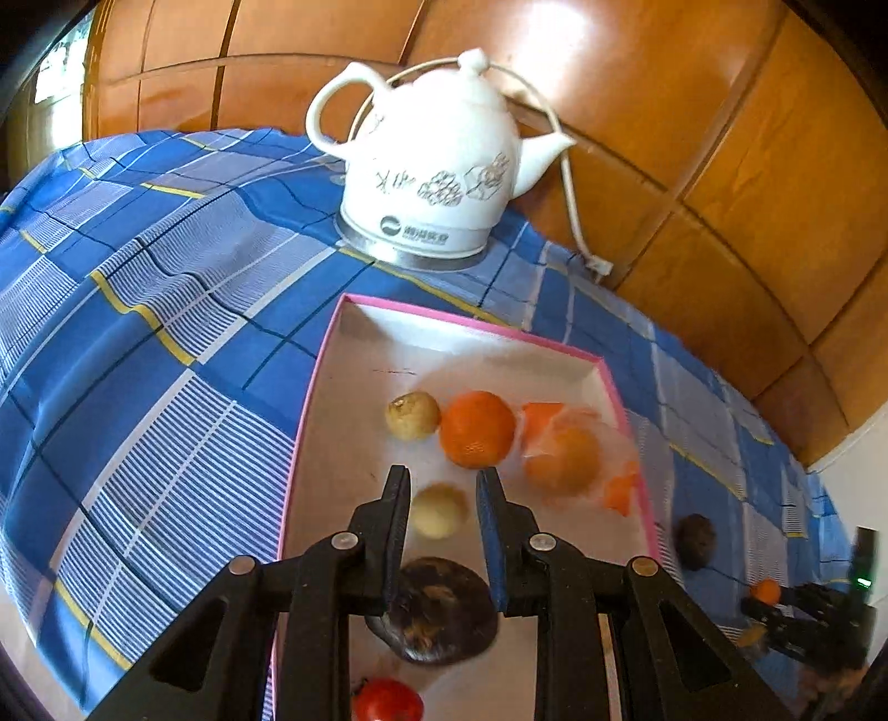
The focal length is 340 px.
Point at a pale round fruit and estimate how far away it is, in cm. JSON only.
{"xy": [439, 511], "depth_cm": 14.6}
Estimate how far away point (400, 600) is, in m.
0.107
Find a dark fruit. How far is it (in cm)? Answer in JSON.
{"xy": [439, 610], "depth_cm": 10.5}
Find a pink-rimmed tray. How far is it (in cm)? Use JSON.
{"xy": [311, 400], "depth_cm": 14.4}
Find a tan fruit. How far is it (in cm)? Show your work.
Position in the image: (412, 415)
Edges: (387, 425), (439, 408)
Size in the image = sqrt((439 - 387)**2 + (425 - 408)**2) = 55 px
Physical size ~ 2.7 cm
Depth = focal length * physical size / size in the image = 340 * 2.7 / 55 = 16.7 cm
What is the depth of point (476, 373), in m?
0.221
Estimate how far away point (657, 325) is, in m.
0.406
